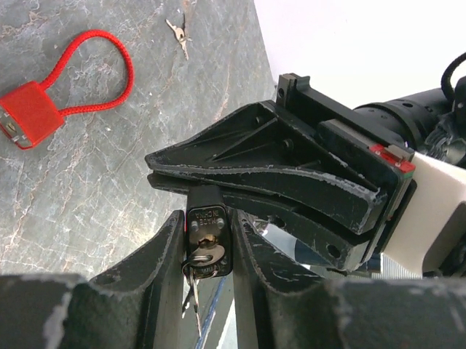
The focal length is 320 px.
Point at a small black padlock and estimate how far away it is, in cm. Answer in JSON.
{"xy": [208, 239], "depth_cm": 12.5}
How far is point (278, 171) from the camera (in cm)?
15.4
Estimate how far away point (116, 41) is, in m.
0.280
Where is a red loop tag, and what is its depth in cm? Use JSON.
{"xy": [24, 112], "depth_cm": 19.2}
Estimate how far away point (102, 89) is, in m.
0.271
